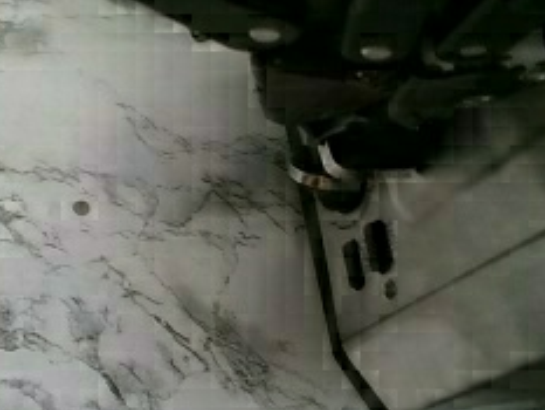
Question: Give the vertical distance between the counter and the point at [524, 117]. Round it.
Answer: Its height is 0.13 m.

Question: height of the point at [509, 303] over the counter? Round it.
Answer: Its height is 0.10 m.

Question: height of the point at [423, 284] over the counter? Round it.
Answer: Its height is 0.08 m.

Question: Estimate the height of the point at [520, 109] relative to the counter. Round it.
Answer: It's 0.13 m up.

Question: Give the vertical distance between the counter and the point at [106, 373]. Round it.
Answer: It's 0.00 m up.

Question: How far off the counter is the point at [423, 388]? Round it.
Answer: It's 0.05 m up.

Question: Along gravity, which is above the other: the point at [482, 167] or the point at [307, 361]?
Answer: It's the point at [482, 167].

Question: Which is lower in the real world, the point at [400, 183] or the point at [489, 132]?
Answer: It's the point at [400, 183].

